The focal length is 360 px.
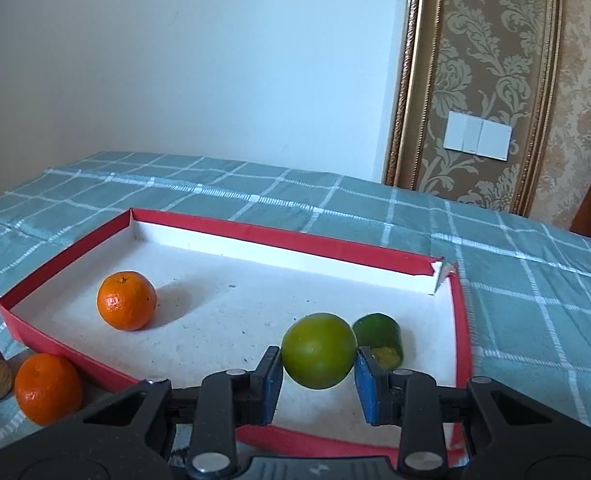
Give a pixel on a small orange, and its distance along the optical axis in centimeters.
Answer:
[126, 301], 22.0 centimeters

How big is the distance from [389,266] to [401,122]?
535mm

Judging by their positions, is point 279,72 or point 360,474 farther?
point 279,72

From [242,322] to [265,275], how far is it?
64 mm

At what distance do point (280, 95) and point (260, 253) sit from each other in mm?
599

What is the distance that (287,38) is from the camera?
0.75 m

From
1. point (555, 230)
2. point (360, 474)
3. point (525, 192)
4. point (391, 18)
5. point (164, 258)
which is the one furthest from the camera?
point (525, 192)

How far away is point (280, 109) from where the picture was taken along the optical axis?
82.2cm

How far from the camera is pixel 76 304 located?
0.827ft

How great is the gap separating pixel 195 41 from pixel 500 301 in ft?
2.71

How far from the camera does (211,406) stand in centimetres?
7.4

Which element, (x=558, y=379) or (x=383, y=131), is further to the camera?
(x=383, y=131)

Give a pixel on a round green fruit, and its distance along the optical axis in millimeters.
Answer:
(318, 357), 124 millimeters

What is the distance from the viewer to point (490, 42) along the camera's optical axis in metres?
0.65

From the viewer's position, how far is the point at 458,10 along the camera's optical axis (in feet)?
2.04

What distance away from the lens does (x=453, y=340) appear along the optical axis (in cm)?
22.1

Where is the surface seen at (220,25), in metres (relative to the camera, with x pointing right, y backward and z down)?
(-0.182, -0.737, -0.508)

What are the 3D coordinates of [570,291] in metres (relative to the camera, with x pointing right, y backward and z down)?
(0.316, -0.326, 0.053)

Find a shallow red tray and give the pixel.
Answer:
[60,343]

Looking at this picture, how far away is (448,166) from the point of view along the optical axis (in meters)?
0.78
